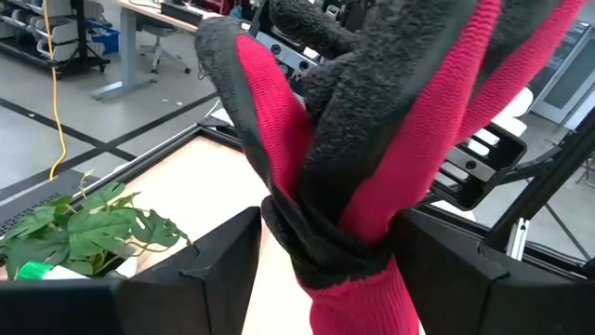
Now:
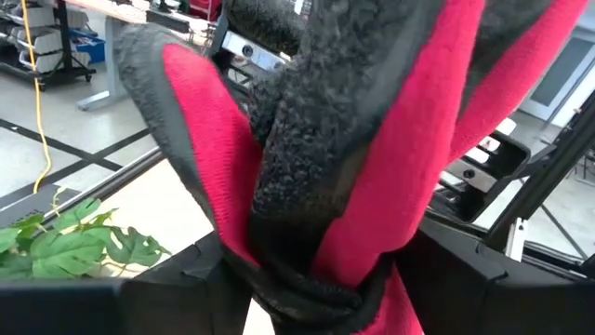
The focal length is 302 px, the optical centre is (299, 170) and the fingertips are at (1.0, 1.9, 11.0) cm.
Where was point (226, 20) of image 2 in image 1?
[258, 22]
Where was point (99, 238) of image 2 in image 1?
[125, 218]
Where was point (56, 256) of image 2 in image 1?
[88, 232]
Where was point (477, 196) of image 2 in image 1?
[477, 186]
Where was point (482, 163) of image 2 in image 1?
[483, 155]
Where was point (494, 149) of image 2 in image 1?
[494, 143]
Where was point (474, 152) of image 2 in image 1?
[476, 145]
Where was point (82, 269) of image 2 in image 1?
[111, 244]
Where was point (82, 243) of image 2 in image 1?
[111, 221]
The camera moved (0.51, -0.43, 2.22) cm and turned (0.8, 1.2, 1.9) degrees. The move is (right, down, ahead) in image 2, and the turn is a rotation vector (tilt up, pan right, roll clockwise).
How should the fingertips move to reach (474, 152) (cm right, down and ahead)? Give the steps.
In image 1: (476, 145)
Lens distortion: small
Without the rotation = (476, 145) rotated by (-0.8, -1.2, -1.9) degrees = (467, 144)
Parallax in y = 144 − 152 = -8 px, too small to triangulate
Depth ≈ 17.7 cm
Right of the camera = (x − centre x) × depth / focal length = (474 − 299) × 17.7 / 302 = 10.3 cm
Down from the camera = (y − centre y) × depth / focal length = (152 − 170) × 17.7 / 302 = -1.1 cm
From the fingertips = (right, down, depth) − fingertips = (10.3, -1.1, 17.7) − (1.0, 1.9, 11.0) = (9.3, -3.0, 6.7) cm
Between the fingers? no
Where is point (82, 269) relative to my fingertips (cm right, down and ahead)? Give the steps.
In image 1: (111, 244)
Lens distortion: small
Without the rotation = (111, 244) rotated by (-0.8, -1.2, -1.9) degrees = (104, 256)
Parallax in x = 104 − 82 = 22 px
Pixels from centre = 104 − 299 = -195 px
Depth = (focal length × move right − pixels from centre × move ahead) / parallax = (302 × 0.51 − (-195) × 2.22) / 22 = (154.02 − (-432.9)) / 22 = 586.92 / 22 = 26.7 cm
Right of the camera ≈ -19.5 cm
Down from the camera ≈ 8.9 cm
From the fingertips = (right, down, depth) − fingertips = (-19.5, 8.9, 26.7) − (1.0, 1.9, 11.0) = (-20.5, 7.0, 15.7) cm
Between the fingers? no
